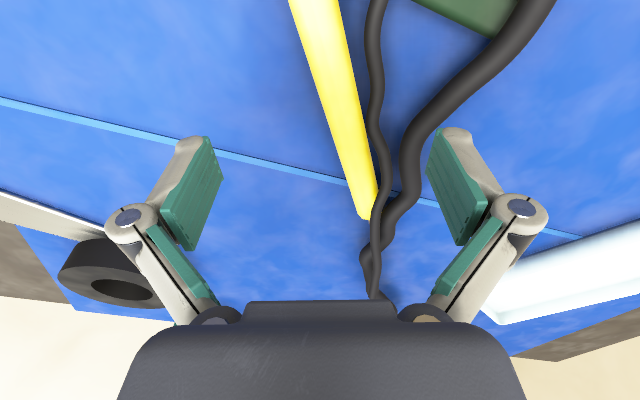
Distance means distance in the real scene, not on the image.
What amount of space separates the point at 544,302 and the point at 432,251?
7.54 inches

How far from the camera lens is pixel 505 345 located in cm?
50.9

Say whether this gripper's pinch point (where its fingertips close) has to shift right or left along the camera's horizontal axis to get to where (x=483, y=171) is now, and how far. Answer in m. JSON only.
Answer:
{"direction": "right", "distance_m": 0.056}

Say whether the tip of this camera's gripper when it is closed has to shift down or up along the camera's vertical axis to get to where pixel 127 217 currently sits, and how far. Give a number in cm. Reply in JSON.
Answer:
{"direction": "down", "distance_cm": 2.7}

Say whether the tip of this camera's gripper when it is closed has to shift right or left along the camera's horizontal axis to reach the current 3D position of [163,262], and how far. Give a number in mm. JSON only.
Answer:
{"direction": "left", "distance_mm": 45}

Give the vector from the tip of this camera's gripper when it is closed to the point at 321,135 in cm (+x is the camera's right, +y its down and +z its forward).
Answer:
(0.0, -2.2, 6.5)

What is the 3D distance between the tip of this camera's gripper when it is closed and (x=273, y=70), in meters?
0.068

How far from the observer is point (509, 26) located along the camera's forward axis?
13.4cm

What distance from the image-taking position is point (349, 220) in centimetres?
26.6

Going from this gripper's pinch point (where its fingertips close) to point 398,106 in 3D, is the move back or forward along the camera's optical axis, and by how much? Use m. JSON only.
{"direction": "forward", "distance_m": 0.049}

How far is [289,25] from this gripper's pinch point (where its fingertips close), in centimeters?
7.2

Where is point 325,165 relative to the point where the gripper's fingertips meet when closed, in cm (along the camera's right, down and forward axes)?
(0.3, -0.4, 8.4)

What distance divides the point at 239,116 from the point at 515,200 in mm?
159

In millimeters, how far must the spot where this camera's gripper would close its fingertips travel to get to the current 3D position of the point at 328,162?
83

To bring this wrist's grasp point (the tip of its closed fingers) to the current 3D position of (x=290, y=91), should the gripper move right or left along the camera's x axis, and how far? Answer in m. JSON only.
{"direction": "left", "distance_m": 0.019}

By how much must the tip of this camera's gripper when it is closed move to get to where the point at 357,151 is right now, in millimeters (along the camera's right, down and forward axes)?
(22, -8, 45)

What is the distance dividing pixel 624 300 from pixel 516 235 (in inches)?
17.97

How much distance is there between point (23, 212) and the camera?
0.826ft

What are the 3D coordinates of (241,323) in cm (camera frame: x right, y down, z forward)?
(-1.6, 2.5, 6.0)

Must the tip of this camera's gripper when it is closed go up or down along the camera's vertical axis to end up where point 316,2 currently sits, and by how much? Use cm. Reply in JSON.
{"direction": "up", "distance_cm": 5.8}
